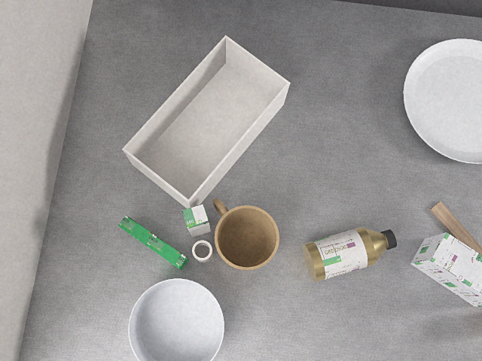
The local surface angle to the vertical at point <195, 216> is 90°.
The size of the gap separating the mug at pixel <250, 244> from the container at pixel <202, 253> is 0.9 centimeters.
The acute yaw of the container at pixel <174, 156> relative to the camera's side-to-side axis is 51°.
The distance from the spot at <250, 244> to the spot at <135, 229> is 18.5 centimeters.
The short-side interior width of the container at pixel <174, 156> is 12.5 centimeters.
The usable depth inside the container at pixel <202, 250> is 3.8 centimeters.
